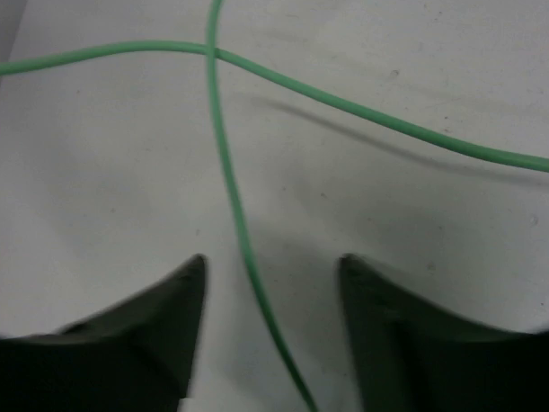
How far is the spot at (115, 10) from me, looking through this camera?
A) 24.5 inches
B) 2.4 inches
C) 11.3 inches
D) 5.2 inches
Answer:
C) 11.3 inches
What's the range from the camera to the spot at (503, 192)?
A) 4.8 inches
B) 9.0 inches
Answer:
A) 4.8 inches
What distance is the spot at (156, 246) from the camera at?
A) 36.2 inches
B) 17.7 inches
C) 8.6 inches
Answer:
C) 8.6 inches
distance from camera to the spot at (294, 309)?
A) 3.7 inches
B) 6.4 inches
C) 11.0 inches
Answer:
B) 6.4 inches
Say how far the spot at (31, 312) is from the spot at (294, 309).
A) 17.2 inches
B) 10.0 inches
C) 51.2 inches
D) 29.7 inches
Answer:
B) 10.0 inches
